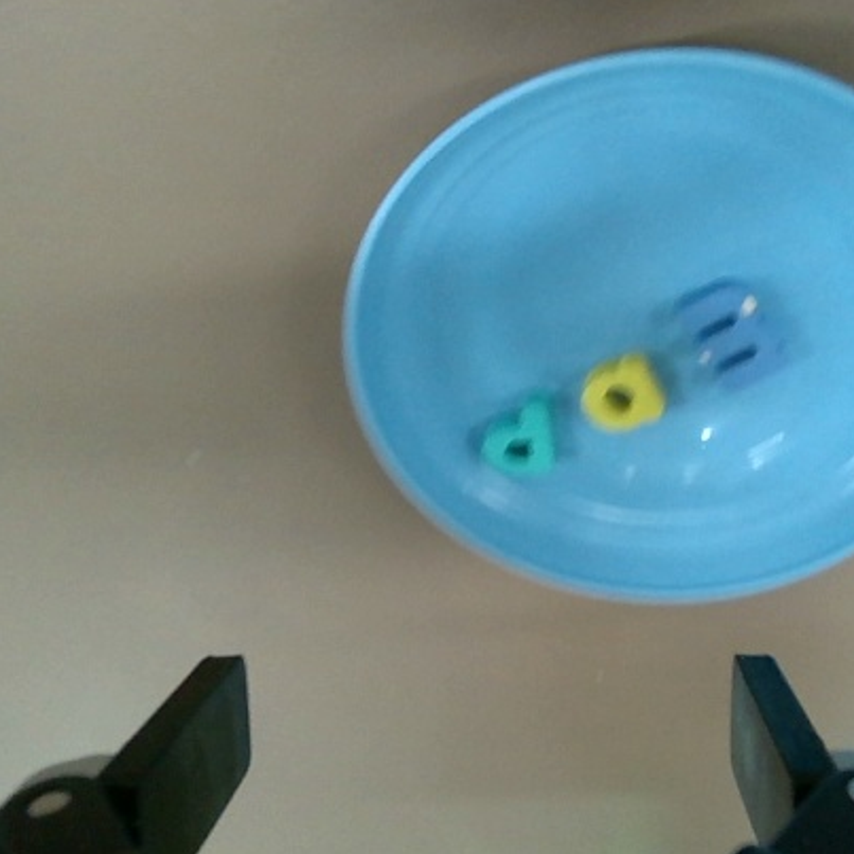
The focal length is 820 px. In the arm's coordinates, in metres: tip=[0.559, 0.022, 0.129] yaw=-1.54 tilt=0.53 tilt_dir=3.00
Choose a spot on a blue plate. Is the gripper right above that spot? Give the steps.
Blue plate: pixel (496, 206)
Spot straight below the gripper: (549, 330)
Offset right in the picture ≈ -0.016 m
Offset up in the picture ≈ 0.043 m
Picture right, in the arm's axes = (cos(yaw), sin(yaw)) = (cos(-1.54), sin(-1.54)) = (0.031, -1.000)
Picture up, in the arm's axes = (-sin(yaw), cos(yaw)) = (1.000, 0.031)
Move = offset right × picture right + offset up × picture up = -0.016 × (0.031, -1.000) + 0.043 × (1.000, 0.031) = (0.043, 0.017) m
New position = tip + move = (0.559, 0.022) + (0.043, 0.017) = (0.602, 0.039) m
Distance to move = √(0.043² + 0.017²) = 0.046 m
Lined up (within 0.02 m)? 0.046 ≥ 0.02, so no
